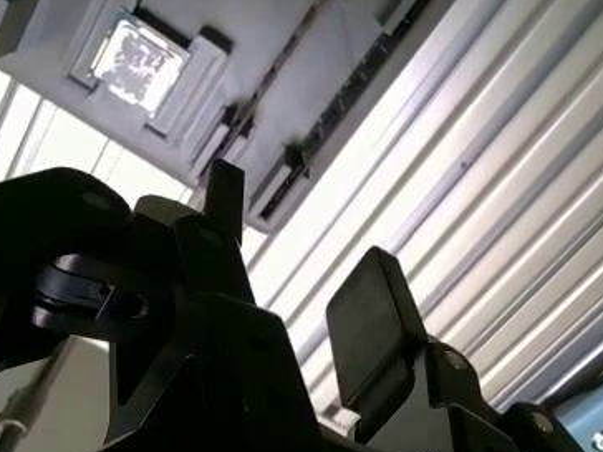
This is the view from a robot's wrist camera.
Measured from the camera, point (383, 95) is 325 mm away.
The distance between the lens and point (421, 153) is 341 mm.
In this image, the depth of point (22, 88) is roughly 331 mm.
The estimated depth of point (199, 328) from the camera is 89 mm.
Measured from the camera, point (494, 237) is 361 mm away.
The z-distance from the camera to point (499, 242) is 362 mm.
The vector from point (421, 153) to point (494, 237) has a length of 65 mm.
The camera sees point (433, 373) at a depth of 114 mm.
